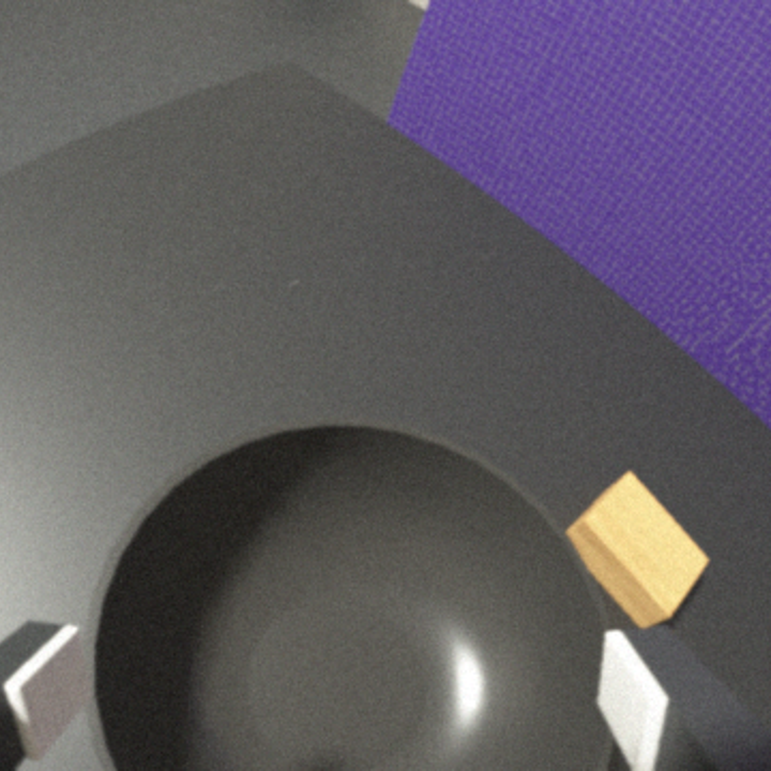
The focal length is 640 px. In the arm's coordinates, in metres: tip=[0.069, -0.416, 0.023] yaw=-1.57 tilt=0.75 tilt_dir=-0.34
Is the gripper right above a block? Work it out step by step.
Block: at (637, 551)
Spot straight below the gripper: (266, 724)
Error right in the picture ≈ 0.136 m
Error up in the picture ≈ 0.063 m
Picture right, in the arm's axes = (cos(yaw), sin(yaw)) = (cos(-1.57), sin(-1.57)) = (0.001, -1.000)
Picture up, in the arm's axes = (-sin(yaw), cos(yaw)) = (1.000, 0.001)
Move = error right × picture right + error up × picture up = 0.136 × (0.001, -1.000) + 0.063 × (1.000, 0.001) = (0.063, -0.136) m
Goal = tip + move = (0.069, -0.416) + (0.063, -0.136) = (0.132, -0.552) m
Length of the move = √(0.063² + (-0.136)²) = 0.150 m
Lined up (within 0.02 m)? 0.150 ≥ 0.02, so no
